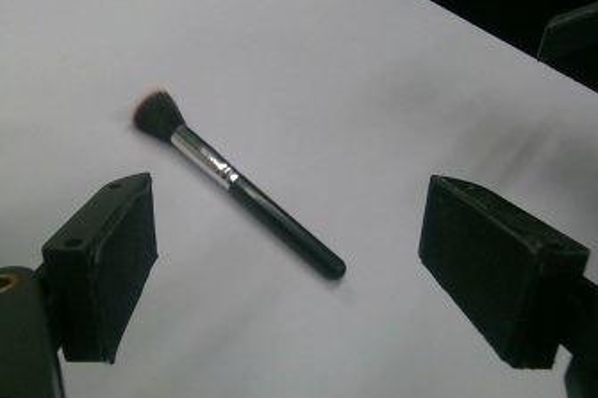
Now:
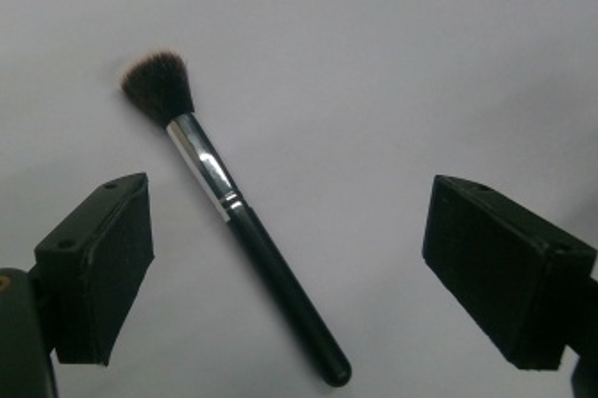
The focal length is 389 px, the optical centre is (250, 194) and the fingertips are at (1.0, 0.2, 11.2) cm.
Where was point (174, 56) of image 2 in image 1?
[166, 90]
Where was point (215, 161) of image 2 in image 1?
[209, 151]
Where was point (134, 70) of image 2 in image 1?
[142, 104]
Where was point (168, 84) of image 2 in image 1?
[165, 108]
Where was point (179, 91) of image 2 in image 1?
[175, 112]
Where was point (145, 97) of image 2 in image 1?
[151, 119]
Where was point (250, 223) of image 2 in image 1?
[249, 188]
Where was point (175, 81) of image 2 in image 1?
[171, 105]
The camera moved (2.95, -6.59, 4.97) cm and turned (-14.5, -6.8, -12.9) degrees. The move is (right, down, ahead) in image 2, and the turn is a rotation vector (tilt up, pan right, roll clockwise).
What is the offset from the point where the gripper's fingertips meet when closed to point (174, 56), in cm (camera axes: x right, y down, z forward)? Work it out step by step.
In image 1: (166, 90)
Lens distortion: small
Corrected for the turn = (166, 90) rotated by (14.5, 6.8, 12.9) degrees = (246, -36)
Shift in y = -36 - 56 = -92 px
Pixels from centre = -36 - 194 = -230 px
Depth = (focal length * move down - pixels from centre * move ahead) / shift = (389 * (-6.59) - (-230) * 4.97) / (-92) = (-2563.51 - (-1143.1)) / (-92) = -1420.41 / (-92) = 15.4 cm
Right of the camera = (x - centre x) * depth / focal length = (174 - 250) * 15.4 / 389 = -3.0 cm
Down from the camera = (y - centre y) * depth / focal length = (56 - 194) * 15.4 / 389 = -5.5 cm
Offset = (right, down, depth) - fingertips = (-3.0, -5.5, 15.4) - (1.0, 0.2, 11.2) = (-4.0, -5.7, 4.2) cm
If I closed now, would that point be between the fingertips? no
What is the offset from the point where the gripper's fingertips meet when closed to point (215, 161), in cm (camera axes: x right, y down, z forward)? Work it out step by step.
In image 1: (209, 151)
Lens distortion: small
Corrected for the turn = (209, 151) rotated by (14.5, 6.8, 12.9) degrees = (277, 44)
Shift in y = 44 - 161 = -117 px
Pixels from centre = 44 - 194 = -150 px
Depth = (focal length * move down - pixels from centre * move ahead) / shift = (389 * (-6.59) - (-150) * 4.97) / (-117) = (-2563.51 - (-745.5)) / (-117) = -1818.01 / (-117) = 15.5 cm
Right of the camera = (x - centre x) * depth / focal length = (215 - 250) * 15.5 / 389 = -1.4 cm
Down from the camera = (y - centre y) * depth / focal length = (161 - 194) * 15.5 / 389 = -1.3 cm
Offset = (right, down, depth) - fingertips = (-1.4, -1.3, 15.5) - (1.0, 0.2, 11.2) = (-2.4, -1.5, 4.3) cm
If I closed now, would that point be between the fingertips? no
